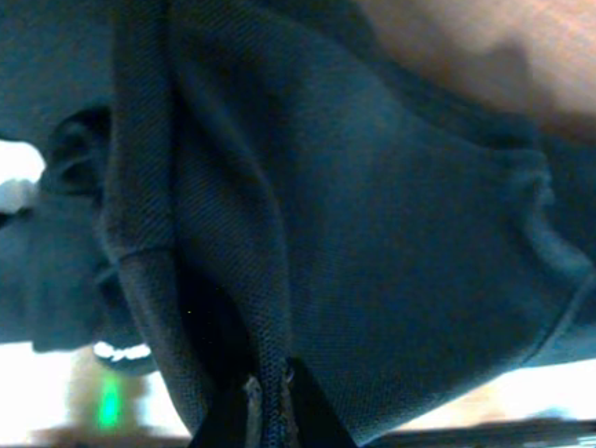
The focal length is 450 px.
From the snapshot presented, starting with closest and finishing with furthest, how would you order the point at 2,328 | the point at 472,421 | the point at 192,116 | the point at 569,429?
the point at 192,116 < the point at 2,328 < the point at 472,421 < the point at 569,429

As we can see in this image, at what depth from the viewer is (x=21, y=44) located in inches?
4.76

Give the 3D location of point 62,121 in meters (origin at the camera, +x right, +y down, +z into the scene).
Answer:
(-0.074, -0.032, 0.135)

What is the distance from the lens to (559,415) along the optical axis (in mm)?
594

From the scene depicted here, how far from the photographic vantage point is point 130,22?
0.113 m

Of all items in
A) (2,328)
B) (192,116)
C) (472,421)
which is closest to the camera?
(192,116)

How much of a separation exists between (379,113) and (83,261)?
0.121 meters

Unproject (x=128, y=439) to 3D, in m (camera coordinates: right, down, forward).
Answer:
(-0.128, 0.162, 0.328)

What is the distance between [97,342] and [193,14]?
0.137 metres

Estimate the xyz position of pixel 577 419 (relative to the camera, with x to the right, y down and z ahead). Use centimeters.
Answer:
(38.0, 26.7, 62.8)

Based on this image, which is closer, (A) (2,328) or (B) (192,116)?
(B) (192,116)

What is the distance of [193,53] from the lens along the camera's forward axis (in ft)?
0.388

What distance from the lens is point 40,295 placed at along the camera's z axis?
162 millimetres

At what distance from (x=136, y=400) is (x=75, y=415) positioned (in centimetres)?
4.1

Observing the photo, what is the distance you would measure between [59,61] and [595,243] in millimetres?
266

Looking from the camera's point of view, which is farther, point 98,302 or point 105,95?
point 98,302

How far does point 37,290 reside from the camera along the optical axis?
6.33 inches

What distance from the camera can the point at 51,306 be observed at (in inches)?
6.54

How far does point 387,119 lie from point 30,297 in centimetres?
14.8

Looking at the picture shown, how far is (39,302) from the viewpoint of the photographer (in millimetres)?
163

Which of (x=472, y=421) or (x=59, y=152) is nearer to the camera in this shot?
(x=59, y=152)

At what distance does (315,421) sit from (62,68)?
0.121m

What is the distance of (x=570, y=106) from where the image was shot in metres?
0.211
